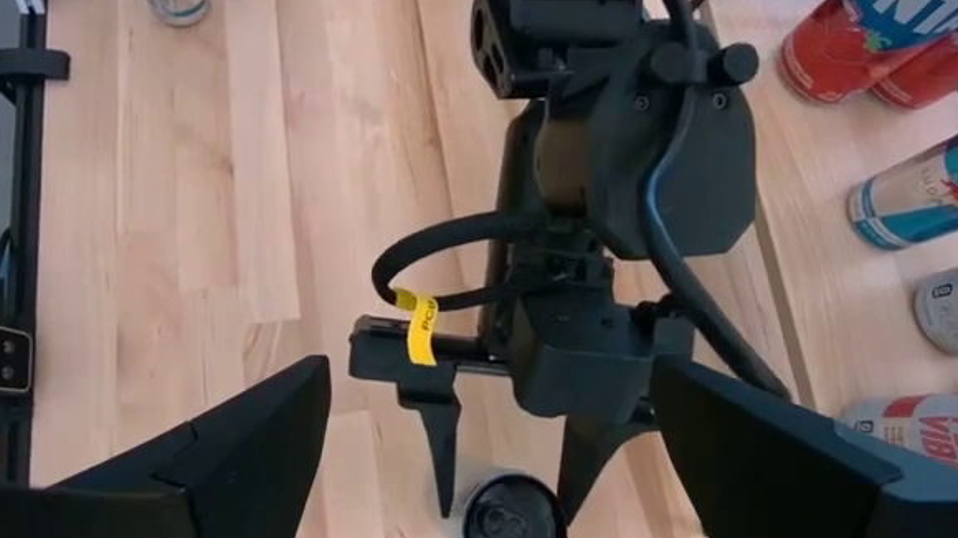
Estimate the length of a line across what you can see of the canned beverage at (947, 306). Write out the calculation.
Actual span ~ 5.2 cm
Endpoints: (947, 271), (947, 352)
Span in the image = 352 - 271 = 81 px
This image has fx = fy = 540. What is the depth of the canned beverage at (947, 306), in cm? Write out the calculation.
Depth = focal length * actual span / span in the image = 540 * 5.2 / 81 = 34.7 cm
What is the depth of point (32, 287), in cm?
40.5
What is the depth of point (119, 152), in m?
0.445
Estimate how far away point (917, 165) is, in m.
0.321
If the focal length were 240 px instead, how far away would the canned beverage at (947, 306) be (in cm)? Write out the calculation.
Depth = focal length * actual span / span in the image = 240 * 5.2 / 81 = 15.4 cm
